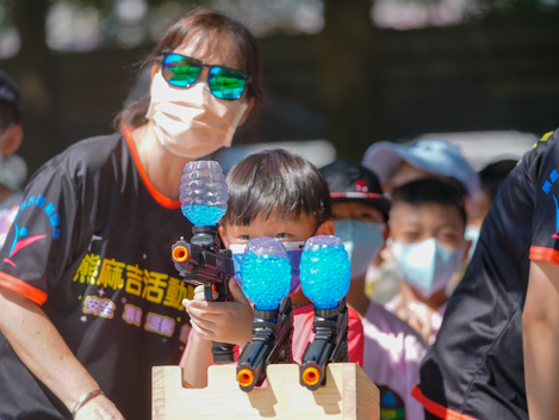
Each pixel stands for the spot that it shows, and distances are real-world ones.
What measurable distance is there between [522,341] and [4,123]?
343cm

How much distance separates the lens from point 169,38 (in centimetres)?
617

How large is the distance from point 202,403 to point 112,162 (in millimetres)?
2064

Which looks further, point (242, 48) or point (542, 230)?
point (242, 48)

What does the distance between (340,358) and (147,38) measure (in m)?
13.6

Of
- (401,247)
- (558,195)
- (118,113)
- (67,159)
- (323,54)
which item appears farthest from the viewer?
(323,54)

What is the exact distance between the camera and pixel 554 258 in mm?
4834

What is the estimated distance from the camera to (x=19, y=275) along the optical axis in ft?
17.8

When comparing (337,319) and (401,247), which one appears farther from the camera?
(401,247)

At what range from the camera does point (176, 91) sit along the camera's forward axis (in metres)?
5.77

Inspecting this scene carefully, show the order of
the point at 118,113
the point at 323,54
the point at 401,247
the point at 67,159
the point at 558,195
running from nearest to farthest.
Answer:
the point at 558,195 < the point at 67,159 < the point at 118,113 < the point at 401,247 < the point at 323,54

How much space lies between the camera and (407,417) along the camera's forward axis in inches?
266

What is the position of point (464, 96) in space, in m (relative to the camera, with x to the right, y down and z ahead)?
(1.79, -1.10, 17.00)

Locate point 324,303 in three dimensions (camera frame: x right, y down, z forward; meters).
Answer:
(0.10, 0.21, 3.93)

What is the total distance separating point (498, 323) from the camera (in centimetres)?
545

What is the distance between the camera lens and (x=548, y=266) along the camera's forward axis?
4.87m

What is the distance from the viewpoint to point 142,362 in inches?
232

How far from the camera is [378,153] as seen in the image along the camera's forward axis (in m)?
9.87

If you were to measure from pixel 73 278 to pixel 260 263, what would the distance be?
2017 mm

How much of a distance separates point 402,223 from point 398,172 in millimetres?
1605

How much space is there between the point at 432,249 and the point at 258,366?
447 centimetres

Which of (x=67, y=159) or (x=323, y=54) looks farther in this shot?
(x=323, y=54)

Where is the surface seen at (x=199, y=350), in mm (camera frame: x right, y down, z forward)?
(-210, 367, 4605)
